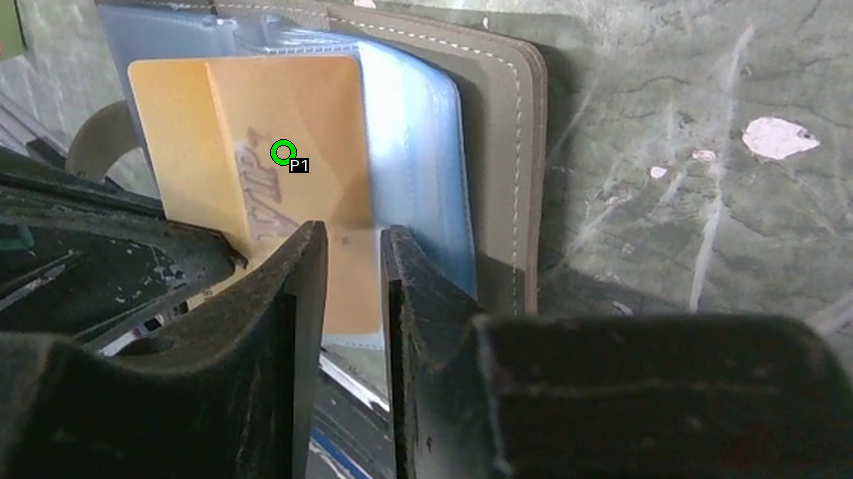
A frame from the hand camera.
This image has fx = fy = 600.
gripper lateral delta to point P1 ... 0.020 m to the left
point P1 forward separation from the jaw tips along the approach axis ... 0.011 m
